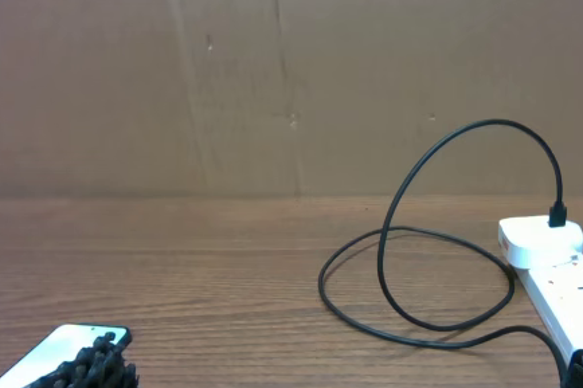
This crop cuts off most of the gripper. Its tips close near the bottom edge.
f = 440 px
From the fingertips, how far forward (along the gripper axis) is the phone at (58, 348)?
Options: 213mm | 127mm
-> 213mm
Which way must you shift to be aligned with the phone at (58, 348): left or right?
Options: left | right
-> left
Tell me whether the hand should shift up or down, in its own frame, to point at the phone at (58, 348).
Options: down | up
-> down
